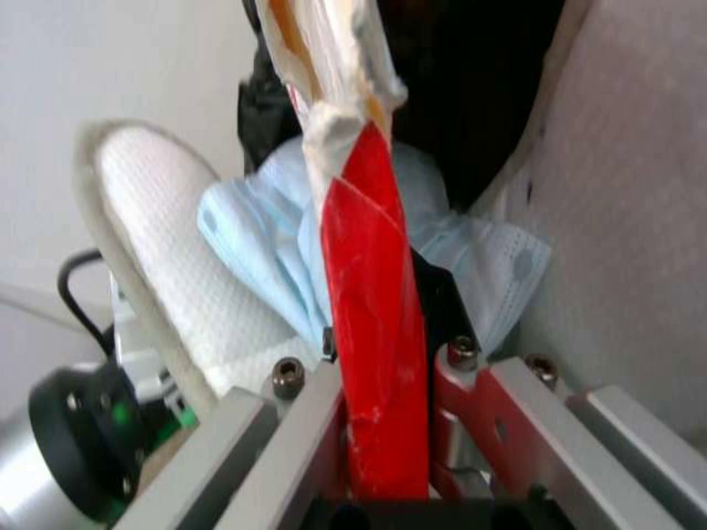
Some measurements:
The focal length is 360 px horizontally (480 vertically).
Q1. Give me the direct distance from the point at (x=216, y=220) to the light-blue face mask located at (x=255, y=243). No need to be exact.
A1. 0.02m

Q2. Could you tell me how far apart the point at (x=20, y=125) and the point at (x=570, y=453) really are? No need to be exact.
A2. 0.89m

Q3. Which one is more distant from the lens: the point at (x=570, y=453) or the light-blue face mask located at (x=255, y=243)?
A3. The light-blue face mask located at (x=255, y=243)

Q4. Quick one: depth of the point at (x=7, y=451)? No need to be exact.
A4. 0.16m

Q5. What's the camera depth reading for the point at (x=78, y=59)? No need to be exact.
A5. 0.60m

